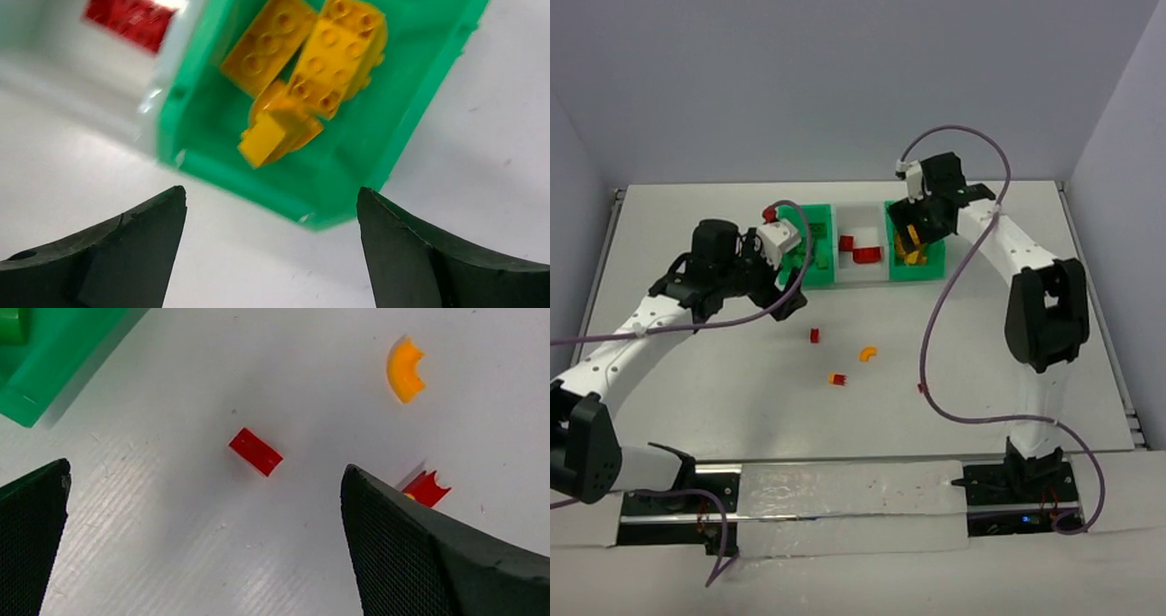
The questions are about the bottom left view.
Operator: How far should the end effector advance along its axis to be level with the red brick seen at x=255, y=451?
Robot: around 9.3 centimetres
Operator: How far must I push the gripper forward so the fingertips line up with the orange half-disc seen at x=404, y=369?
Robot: around 14.7 centimetres
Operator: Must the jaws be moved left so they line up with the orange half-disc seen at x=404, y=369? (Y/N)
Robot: N
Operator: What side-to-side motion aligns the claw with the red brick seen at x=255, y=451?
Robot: right: 2.6 centimetres
